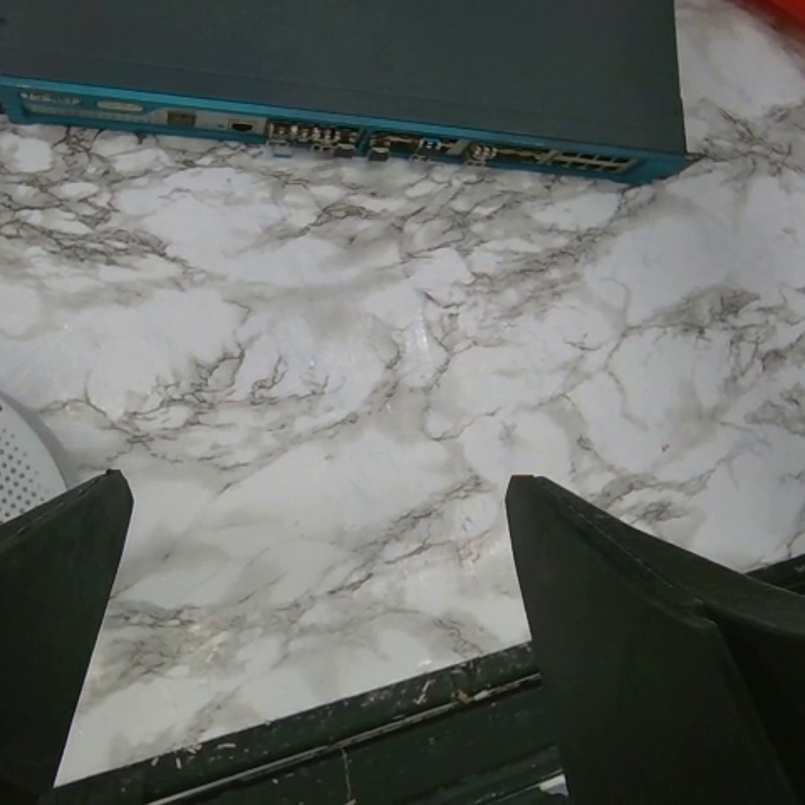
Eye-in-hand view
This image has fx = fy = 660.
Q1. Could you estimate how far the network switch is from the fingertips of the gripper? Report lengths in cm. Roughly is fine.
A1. 33 cm

